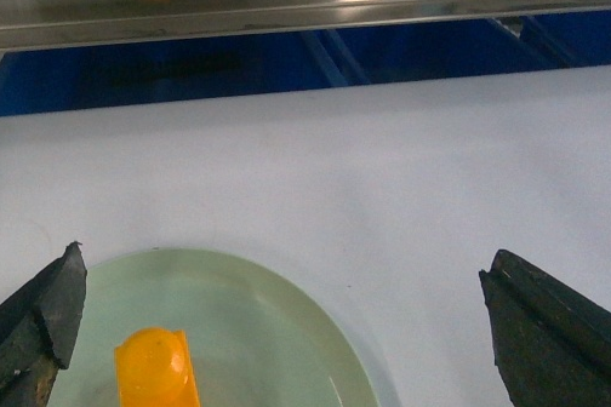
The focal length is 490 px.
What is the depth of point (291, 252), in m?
0.287
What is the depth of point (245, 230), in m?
0.297
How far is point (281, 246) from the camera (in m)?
0.290
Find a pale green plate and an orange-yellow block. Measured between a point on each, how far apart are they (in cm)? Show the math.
Pale green plate: pixel (301, 338), depth ~ 24.0 cm
Orange-yellow block: pixel (158, 389), depth ~ 17.5 cm
Difference across the image ~ 6.0 cm
Depth difference = 24.0 - 17.5 = 6.5 cm
Distance = sqrt(difference across the image**2 + depth difference**2) = sqrt(6.0**2 + 6.5**2) = 8.8 cm
